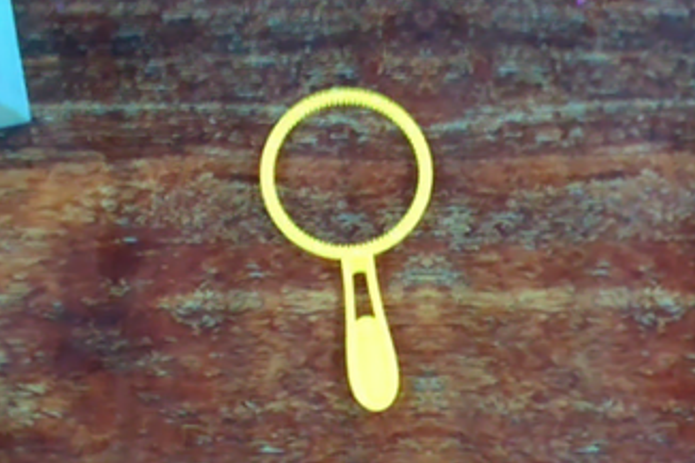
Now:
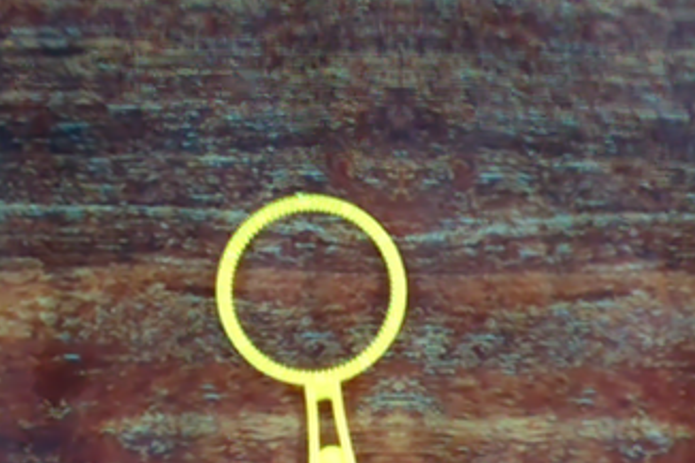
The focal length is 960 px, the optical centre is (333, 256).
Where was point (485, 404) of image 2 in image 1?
[507, 277]
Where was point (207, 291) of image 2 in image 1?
[252, 178]
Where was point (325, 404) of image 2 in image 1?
[360, 278]
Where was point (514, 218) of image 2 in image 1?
[530, 107]
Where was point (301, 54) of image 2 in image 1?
out of view
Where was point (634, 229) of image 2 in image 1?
[641, 114]
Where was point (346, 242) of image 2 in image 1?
[376, 133]
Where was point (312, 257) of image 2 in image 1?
[345, 146]
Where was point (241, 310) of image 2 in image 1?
[283, 195]
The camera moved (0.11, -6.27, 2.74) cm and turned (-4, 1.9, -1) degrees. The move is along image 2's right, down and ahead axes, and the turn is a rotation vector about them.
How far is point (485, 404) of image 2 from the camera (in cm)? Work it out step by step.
Same point in image 1: (507, 277)
Lens distortion: small
Without the rotation = (507, 277) rotated by (4, -1.9, 1) degrees = (475, 213)
Shift in y = 213 - 404 = -191 px
Pixels from centre = 213 - 256 = -43 px
Depth = (focal length * move down - pixels from centre * move ahead) / shift = (960 * (-6.27) - (-43) * 2.74) / (-191) = (-6019.2 - (-117.82)) / (-191) = -5901.38 / (-191) = 30.9 cm
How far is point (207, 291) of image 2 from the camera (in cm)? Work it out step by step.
Same point in image 1: (252, 178)
Lens distortion: small
Without the rotation = (252, 178) rotated by (4, -1.9, 1) degrees = (221, 108)
Shift in y = 108 - 291 = -183 px
Pixels from centre = 108 - 256 = -148 px
Depth = (focal length * move down - pixels from centre * move ahead) / shift = (960 * (-6.27) - (-148) * 2.74) / (-183) = (-6019.2 - (-405.52)) / (-183) = -5613.68 / (-183) = 30.7 cm
